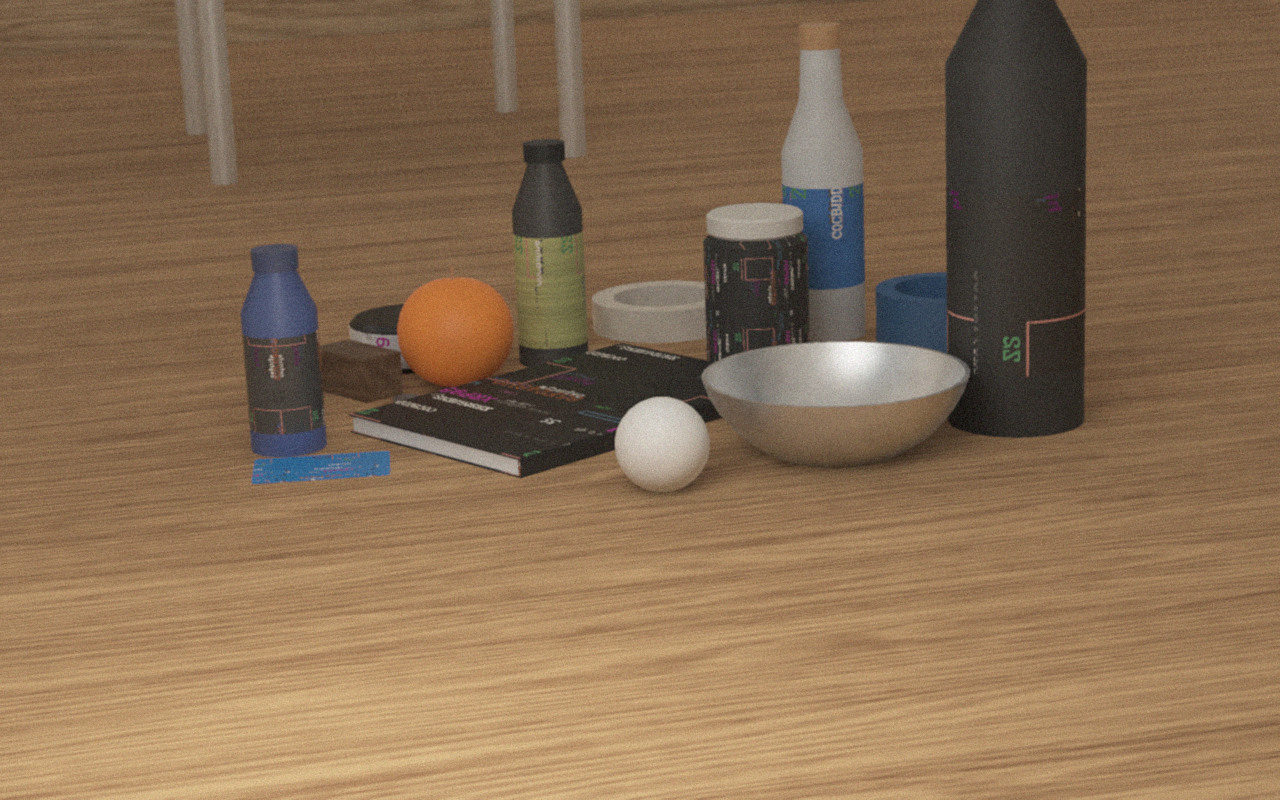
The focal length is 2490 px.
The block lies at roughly 1.72 m from the camera.
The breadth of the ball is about 0.06 m.
